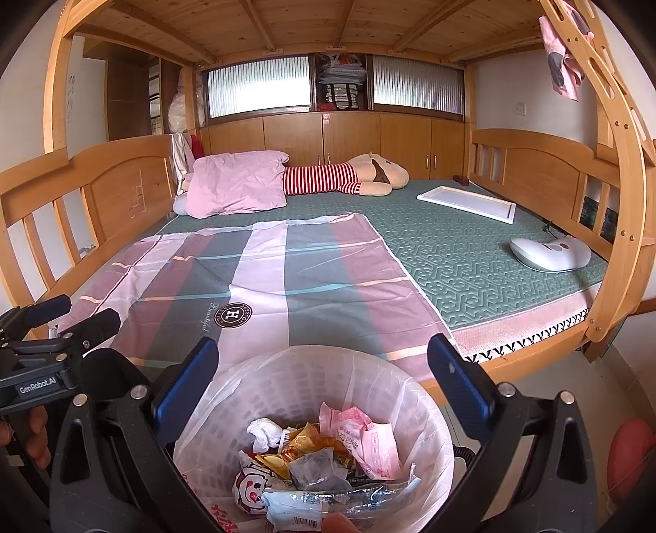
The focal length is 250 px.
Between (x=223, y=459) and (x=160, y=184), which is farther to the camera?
(x=160, y=184)

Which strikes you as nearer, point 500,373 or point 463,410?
point 463,410

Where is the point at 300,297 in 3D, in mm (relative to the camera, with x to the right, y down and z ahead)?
(-51, 65, 531)

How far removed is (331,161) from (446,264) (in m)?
1.21

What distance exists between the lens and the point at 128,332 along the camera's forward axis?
41.9 cm

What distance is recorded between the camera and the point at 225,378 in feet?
0.87

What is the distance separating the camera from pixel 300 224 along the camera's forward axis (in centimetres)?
89.2

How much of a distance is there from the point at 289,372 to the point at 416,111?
180.2cm

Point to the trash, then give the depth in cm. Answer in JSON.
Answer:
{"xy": [328, 455], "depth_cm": 22.2}

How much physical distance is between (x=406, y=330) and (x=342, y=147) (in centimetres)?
142.2

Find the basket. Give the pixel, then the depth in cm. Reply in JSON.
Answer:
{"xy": [287, 377], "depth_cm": 30.8}

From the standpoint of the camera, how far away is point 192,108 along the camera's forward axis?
1.26 metres

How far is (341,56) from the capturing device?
1381mm

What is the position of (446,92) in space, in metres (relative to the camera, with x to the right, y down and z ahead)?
(0.886, -1.271, 1.359)

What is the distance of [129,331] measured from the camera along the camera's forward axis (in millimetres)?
423

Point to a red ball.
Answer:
(629,455)

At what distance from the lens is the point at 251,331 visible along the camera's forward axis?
44.5 centimetres

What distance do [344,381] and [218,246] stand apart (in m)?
0.65

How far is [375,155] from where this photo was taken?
1.30 m
